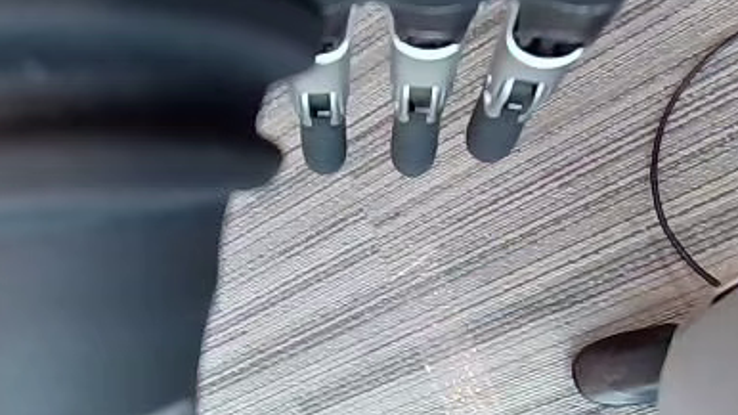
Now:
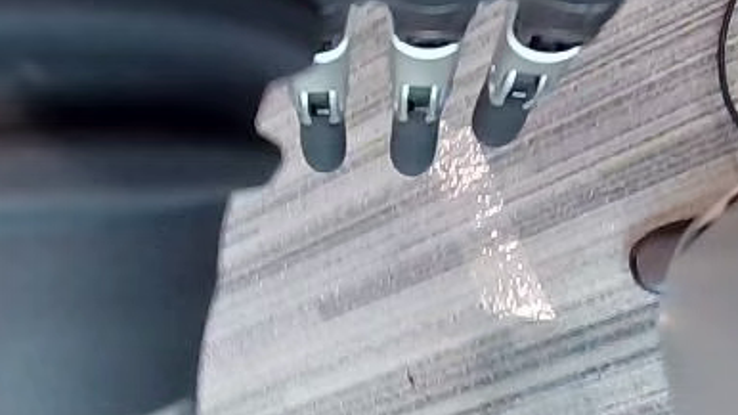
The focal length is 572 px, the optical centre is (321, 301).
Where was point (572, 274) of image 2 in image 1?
[521, 380]
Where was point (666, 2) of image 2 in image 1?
[598, 128]
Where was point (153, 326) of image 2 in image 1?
on the gripper
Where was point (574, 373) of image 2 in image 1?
out of view
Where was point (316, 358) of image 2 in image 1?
out of view
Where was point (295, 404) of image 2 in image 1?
out of view
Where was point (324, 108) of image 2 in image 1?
on the gripper
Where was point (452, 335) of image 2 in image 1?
out of view
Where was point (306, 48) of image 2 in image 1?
on the gripper
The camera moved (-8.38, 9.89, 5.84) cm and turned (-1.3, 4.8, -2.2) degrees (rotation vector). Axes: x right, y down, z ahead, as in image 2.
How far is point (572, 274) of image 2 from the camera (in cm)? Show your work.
Same point in image 1: (521, 380)
Lens distortion: small
With the camera's turn undone = (521, 380) rotated by (1.3, -4.8, 2.2) degrees = (465, 372)
Parallax in x = 465 - 572 = -107 px
Pixels from centre = 465 - 321 = 144 px
Depth = (focal length · move right - pixels from centre · move ahead) / parallax = (572 · (-8.38) - 144 · 5.84) / (-107) = (-4793.36 - 840.96) / (-107) = -5634.32 / (-107) = 52.7 cm
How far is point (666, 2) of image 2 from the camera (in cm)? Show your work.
Same point in image 1: (598, 128)
Lens distortion: small
With the camera's turn undone = (598, 128) rotated by (1.3, -4.8, 2.2) degrees = (549, 130)
Parallax in y = 130 - 2 = 128 px
Pixels from centre = 130 - 301 = -171 px
Depth = (focal length · move down - pixels from centre · move ahead) / parallax = (572 · 9.89 - (-171) · 5.84) / 128 = (5657.08 - (-998.64)) / 128 = 6655.72 / 128 = 52.0 cm
